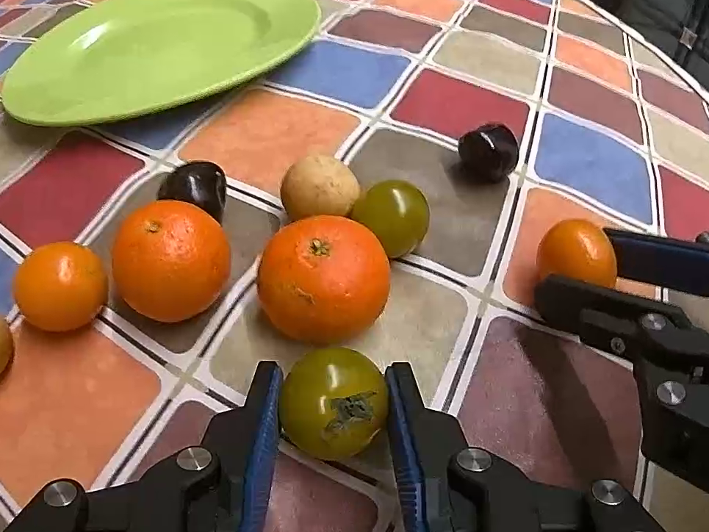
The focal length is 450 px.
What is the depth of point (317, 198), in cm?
15.5
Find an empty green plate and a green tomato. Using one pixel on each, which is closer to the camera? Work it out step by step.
Empty green plate: pixel (162, 48), depth ≈ 26.3 cm
Green tomato: pixel (333, 411), depth ≈ 10.4 cm
Compare the depths: 10.4 < 26.3
Closer to the camera: green tomato
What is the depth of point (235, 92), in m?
0.23
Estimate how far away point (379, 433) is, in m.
0.12
